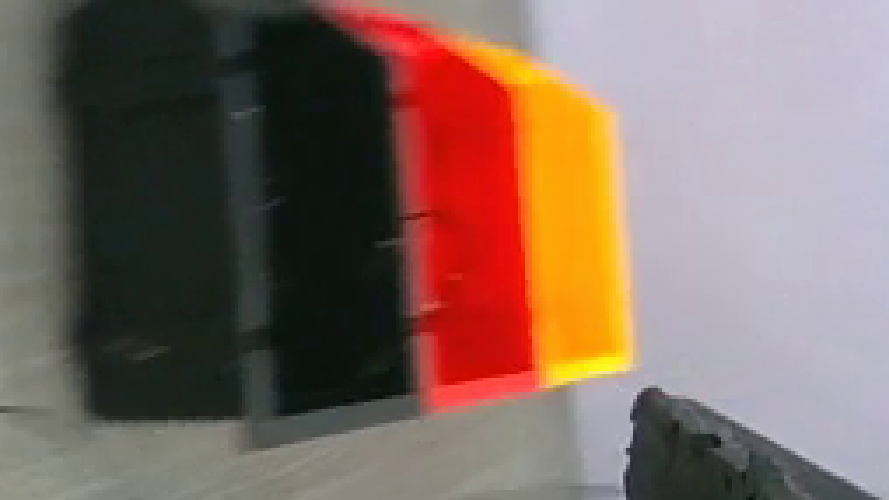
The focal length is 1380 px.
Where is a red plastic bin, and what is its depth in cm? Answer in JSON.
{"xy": [449, 103], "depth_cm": 65.1}
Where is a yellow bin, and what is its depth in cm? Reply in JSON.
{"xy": [568, 134], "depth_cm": 71.6}
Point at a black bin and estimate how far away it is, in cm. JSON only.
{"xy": [225, 103], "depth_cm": 44.1}
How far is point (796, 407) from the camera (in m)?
0.835
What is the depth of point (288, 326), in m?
0.544
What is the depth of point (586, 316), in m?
0.713
